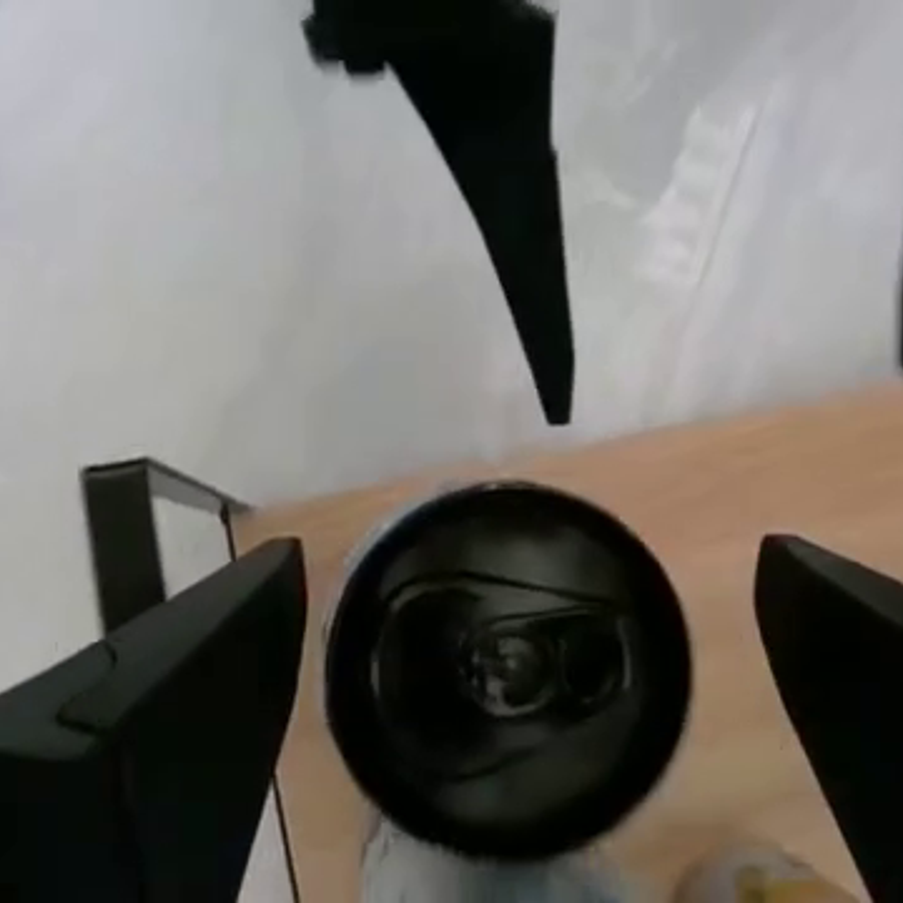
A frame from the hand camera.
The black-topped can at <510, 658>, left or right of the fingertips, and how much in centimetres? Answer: 0.3 cm left.
